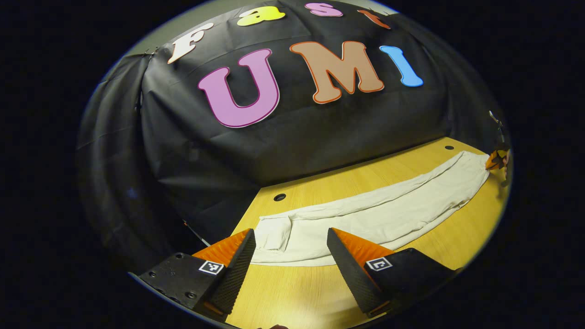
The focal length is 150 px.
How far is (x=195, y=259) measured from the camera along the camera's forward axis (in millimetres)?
59

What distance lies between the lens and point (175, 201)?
0.552 metres

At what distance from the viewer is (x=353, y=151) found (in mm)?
550

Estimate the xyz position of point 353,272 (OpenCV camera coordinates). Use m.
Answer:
(0.040, 0.079, 0.064)

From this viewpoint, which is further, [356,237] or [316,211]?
[316,211]

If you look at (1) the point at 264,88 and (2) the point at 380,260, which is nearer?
(2) the point at 380,260

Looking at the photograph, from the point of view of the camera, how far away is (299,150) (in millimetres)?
547

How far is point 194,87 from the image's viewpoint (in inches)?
15.92

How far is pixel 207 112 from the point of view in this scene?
45.9 centimetres

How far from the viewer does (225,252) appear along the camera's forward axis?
3.35 inches

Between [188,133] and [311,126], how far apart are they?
490mm

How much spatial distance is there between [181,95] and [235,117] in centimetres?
28.8

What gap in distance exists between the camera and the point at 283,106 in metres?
0.458

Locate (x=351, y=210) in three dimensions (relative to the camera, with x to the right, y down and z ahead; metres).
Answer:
(0.149, 0.132, 0.334)

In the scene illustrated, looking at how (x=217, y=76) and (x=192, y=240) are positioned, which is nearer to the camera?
(x=217, y=76)

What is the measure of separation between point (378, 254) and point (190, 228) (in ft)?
2.968

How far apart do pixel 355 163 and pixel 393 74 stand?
51.0cm

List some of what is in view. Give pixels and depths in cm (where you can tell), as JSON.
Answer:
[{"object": "trousers", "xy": [366, 219], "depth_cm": 28.3}, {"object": "cuffs", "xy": [273, 233], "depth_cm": 34.7}, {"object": "wooden table", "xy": [292, 292]}]
